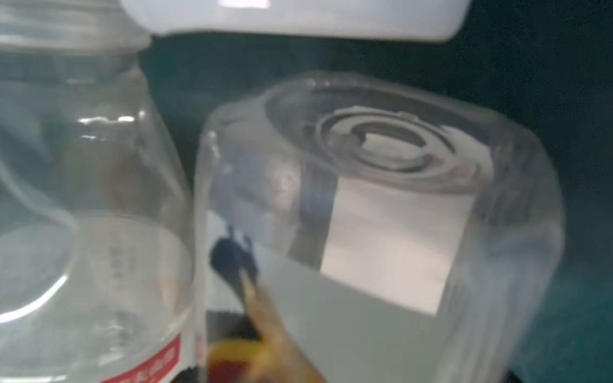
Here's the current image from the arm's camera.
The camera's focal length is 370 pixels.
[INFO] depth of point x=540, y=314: 12 centimeters
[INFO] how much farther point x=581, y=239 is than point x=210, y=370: 3 centimeters
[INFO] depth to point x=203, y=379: 8 centimeters
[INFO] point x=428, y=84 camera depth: 10 centimeters
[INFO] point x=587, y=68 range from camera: 8 centimeters
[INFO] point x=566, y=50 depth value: 8 centimeters
